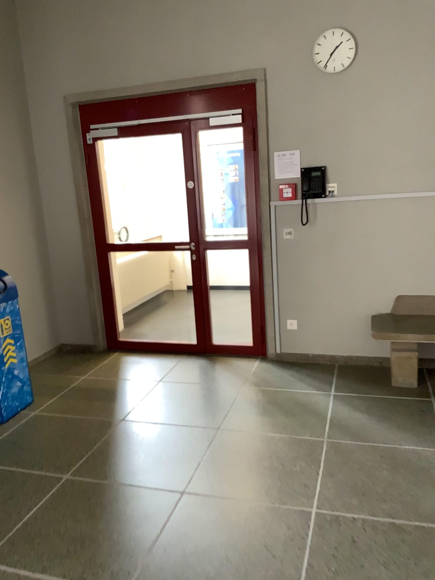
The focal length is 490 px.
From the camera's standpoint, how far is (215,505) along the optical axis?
8.10 feet

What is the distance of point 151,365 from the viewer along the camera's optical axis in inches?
177

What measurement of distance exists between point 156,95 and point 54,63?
105 centimetres

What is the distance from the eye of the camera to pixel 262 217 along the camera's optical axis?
4.20 metres

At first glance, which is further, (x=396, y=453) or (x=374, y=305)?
(x=374, y=305)

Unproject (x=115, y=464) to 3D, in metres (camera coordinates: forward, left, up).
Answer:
(2.88, 0.60, -1.07)

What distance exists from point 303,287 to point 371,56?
188 cm

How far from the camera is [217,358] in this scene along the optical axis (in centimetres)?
453

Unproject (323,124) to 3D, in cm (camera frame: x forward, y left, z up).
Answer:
(387, -86, 127)

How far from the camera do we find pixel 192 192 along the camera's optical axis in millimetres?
4359

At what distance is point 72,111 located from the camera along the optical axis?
450cm

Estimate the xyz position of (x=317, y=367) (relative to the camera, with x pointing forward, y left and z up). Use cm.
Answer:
(419, -87, -72)

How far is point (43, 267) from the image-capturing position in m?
4.89

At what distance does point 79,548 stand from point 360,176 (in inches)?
125

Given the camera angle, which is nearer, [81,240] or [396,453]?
[396,453]

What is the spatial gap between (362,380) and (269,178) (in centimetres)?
182

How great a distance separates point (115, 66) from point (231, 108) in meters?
1.12

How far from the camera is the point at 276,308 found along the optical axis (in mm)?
4328

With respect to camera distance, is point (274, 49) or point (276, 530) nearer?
point (276, 530)

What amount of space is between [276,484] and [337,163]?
99.1 inches

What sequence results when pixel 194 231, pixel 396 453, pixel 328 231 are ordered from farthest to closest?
1. pixel 194 231
2. pixel 328 231
3. pixel 396 453

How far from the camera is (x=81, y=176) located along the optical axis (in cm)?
462

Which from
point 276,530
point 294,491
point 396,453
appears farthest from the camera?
point 396,453
